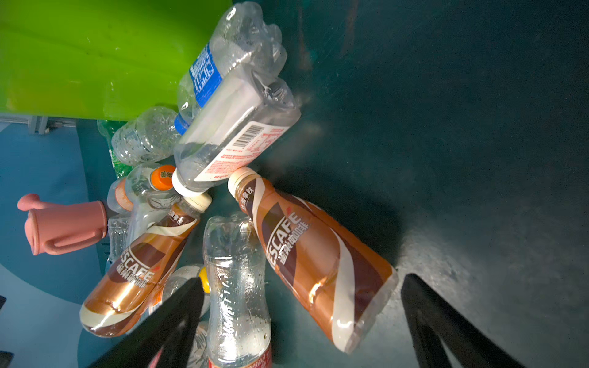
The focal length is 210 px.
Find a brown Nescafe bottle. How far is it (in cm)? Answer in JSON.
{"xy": [342, 281], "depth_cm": 11.7}
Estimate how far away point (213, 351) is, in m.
0.185
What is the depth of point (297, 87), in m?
0.197
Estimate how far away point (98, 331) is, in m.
0.209
